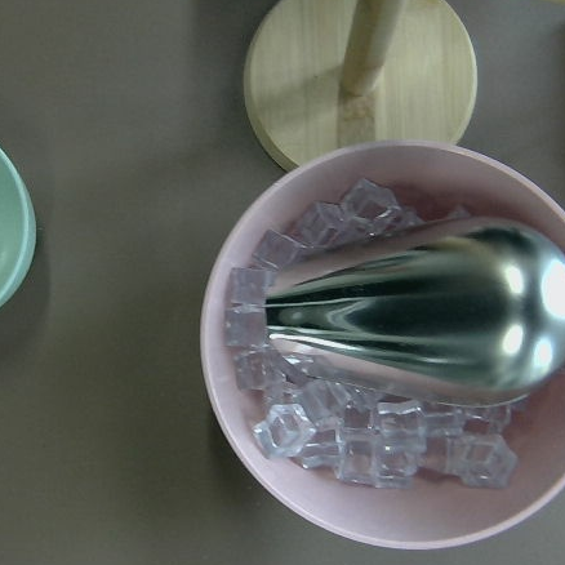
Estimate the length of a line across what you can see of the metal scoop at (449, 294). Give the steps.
Physical size: about 9.1 cm
Edge pixels: (449, 221), (449, 403)
Size in pixels = 403 - 221 = 182 px
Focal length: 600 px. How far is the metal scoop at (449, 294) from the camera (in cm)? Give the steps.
Distance = focal length * physical size / size in pixels = 600 * 9.1 / 182 = 30.0 cm
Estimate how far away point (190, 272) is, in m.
0.40
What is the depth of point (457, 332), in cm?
27.9
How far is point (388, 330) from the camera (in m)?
0.29
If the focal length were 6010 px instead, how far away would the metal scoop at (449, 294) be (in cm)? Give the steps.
Distance = focal length * physical size / size in pixels = 6010 * 9.1 / 182 = 300.5 cm
